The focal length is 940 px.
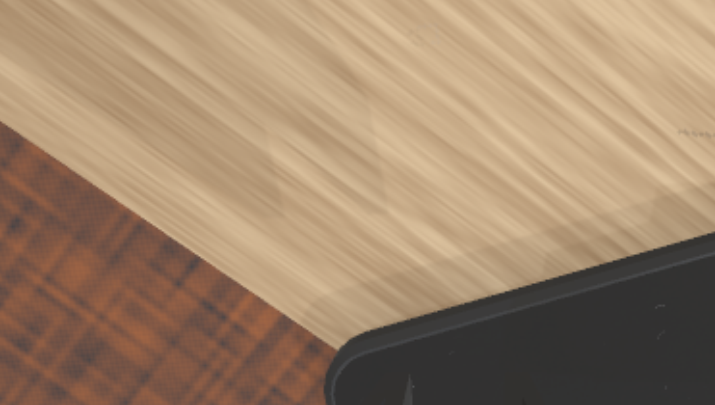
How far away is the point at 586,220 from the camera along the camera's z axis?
0.519 ft

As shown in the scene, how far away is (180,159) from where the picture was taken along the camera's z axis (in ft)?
0.547

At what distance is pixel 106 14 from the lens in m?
0.164

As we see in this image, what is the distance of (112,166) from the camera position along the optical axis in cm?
16.9

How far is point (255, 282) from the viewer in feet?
0.555

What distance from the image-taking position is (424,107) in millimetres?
159
